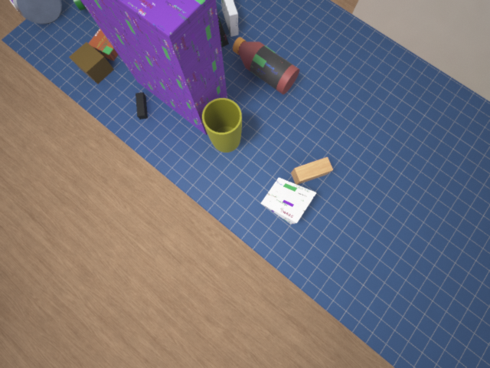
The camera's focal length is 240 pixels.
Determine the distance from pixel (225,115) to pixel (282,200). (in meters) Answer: About 0.189 metres
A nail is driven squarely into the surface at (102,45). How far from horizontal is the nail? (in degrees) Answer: About 89°
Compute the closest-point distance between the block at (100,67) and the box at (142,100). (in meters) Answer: About 0.086 metres
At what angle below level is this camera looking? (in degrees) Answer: About 78°
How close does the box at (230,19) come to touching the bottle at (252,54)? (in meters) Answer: About 0.038 metres
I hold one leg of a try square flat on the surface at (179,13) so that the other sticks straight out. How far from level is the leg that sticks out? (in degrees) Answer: About 90°
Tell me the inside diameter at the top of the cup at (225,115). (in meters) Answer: About 0.058 metres
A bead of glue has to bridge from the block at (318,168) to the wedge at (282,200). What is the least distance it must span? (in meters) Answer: About 0.006 metres
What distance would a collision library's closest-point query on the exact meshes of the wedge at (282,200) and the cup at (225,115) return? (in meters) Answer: About 0.102 metres
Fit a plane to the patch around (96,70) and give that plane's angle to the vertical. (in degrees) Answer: About 1°
